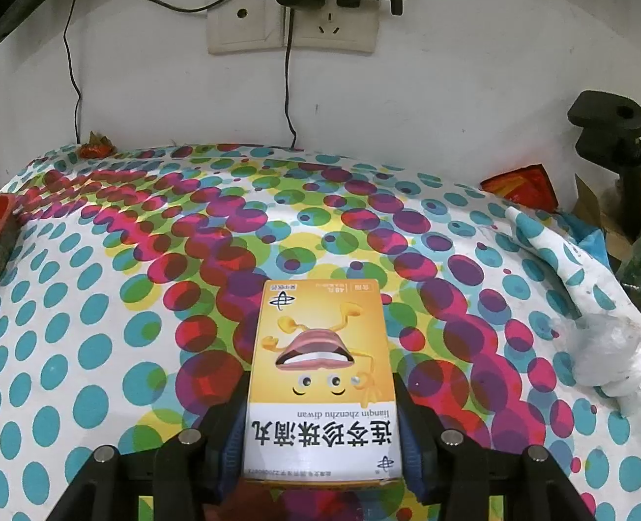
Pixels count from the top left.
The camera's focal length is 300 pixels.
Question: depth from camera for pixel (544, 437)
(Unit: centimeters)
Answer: 10 centimeters

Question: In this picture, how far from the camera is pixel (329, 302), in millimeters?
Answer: 124 millimeters

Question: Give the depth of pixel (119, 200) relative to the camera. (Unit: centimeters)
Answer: 24 centimeters

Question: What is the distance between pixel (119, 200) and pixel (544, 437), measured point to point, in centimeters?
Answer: 37 centimeters

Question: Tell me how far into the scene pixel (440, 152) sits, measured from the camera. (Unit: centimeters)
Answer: 28 centimeters

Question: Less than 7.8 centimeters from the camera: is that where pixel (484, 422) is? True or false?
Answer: false

